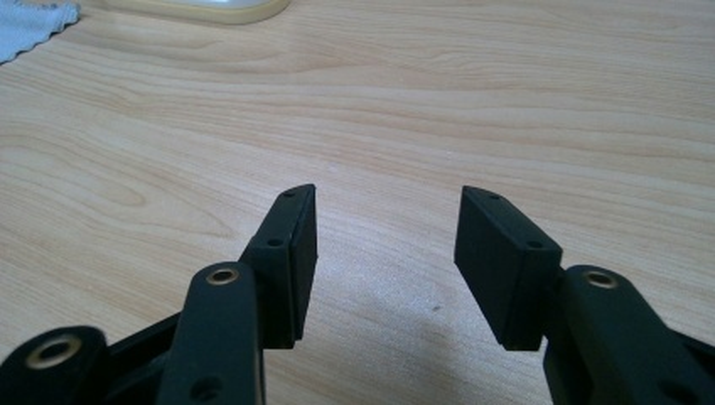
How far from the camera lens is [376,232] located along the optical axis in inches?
5.85

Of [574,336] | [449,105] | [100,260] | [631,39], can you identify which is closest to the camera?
[574,336]

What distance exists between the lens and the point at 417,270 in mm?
137

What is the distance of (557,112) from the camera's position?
0.610ft

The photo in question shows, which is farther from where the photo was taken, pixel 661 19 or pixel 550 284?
pixel 661 19

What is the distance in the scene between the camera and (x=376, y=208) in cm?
15.6

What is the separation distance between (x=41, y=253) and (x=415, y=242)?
15.5cm

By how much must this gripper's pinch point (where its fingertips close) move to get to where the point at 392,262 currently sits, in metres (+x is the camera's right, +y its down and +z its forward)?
(0.005, 0.016, 0.028)

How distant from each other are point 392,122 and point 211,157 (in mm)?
92

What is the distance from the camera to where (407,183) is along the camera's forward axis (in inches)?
6.43

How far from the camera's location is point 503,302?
7.8cm

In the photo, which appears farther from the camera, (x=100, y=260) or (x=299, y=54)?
(x=299, y=54)

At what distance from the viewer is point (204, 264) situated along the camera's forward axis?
5.69 inches

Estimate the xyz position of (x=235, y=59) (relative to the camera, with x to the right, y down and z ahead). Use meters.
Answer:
(-0.078, -0.091, 0.234)

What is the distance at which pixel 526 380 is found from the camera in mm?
113

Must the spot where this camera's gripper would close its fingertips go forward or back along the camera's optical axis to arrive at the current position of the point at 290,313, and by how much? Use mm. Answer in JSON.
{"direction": "back", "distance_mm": 37}

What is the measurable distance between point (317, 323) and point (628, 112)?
0.18 m

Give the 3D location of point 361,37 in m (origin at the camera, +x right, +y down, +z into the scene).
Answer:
(0.003, -0.108, 0.241)

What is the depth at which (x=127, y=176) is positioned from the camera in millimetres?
176

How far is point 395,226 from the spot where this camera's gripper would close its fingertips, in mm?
38

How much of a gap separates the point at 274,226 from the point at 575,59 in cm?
21.6

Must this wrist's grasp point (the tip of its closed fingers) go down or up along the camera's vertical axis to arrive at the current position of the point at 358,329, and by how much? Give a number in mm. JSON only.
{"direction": "down", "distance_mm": 37}

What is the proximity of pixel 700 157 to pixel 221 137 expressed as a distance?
225mm

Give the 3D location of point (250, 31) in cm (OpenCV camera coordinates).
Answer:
(-7.4, -11.9, 25.5)

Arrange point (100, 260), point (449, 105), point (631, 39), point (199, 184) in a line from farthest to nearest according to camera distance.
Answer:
point (631, 39) > point (449, 105) > point (199, 184) > point (100, 260)

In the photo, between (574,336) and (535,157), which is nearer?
(574,336)

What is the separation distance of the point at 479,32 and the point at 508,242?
206 millimetres
